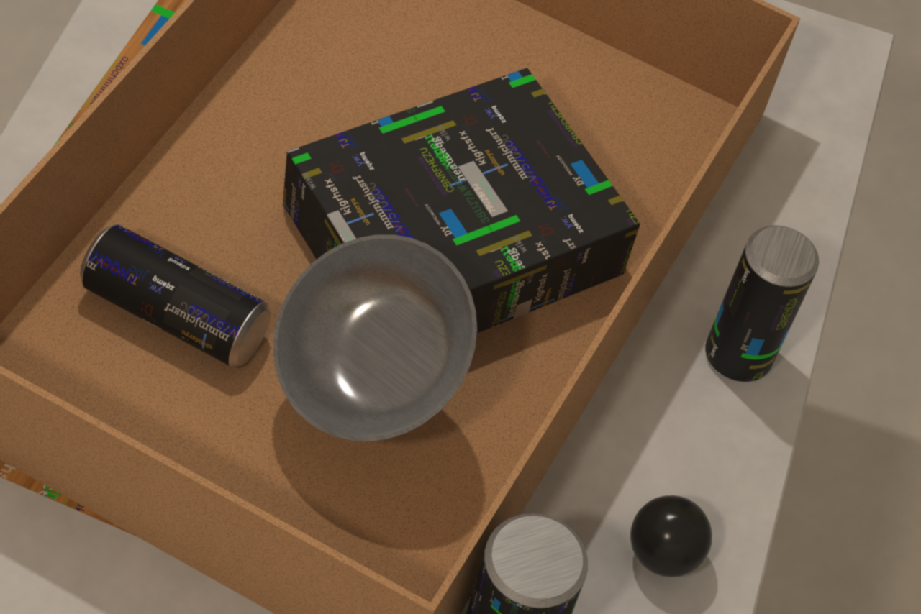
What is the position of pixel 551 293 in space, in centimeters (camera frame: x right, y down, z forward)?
(6.9, -1.0, 146.9)

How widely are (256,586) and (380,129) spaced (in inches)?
14.74

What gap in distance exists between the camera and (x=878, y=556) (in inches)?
83.02

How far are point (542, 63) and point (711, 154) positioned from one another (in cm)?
24.0

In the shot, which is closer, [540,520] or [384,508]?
[540,520]

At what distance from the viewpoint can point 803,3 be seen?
101.40 inches

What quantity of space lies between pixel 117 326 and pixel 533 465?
1.094ft

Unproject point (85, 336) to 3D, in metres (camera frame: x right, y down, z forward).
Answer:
(-0.272, 0.021, 1.415)

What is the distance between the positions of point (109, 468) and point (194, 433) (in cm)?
11.4

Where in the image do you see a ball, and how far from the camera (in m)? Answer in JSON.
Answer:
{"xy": [670, 535], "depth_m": 1.324}

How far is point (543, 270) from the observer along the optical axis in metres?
1.433

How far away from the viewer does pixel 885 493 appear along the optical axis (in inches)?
84.87

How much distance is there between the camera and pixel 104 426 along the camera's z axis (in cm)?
124.0

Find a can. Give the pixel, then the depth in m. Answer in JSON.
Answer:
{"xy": [175, 295], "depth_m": 1.385}

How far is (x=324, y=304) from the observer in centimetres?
137.4

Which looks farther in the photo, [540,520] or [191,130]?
[191,130]

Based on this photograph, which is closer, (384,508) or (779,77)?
(384,508)

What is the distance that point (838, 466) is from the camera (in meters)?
2.168

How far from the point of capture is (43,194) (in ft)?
4.505
